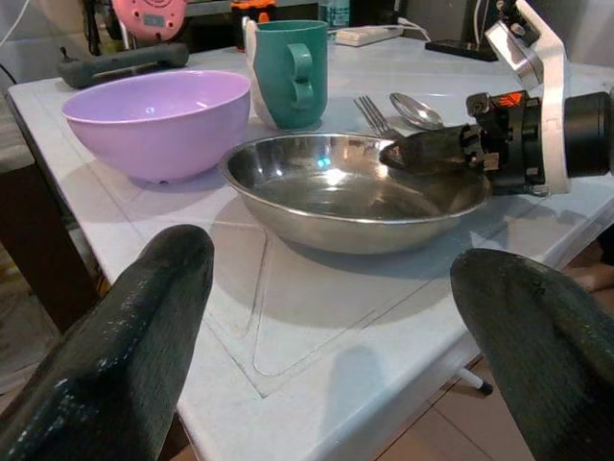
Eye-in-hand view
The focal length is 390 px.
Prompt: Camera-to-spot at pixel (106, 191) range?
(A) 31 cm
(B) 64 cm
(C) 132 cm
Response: A

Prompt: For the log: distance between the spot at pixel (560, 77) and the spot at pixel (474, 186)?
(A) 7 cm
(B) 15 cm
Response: A

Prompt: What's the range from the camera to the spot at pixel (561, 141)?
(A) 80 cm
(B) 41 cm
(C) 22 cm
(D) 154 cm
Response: C

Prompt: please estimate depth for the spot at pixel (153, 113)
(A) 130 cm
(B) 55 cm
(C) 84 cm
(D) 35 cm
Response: D

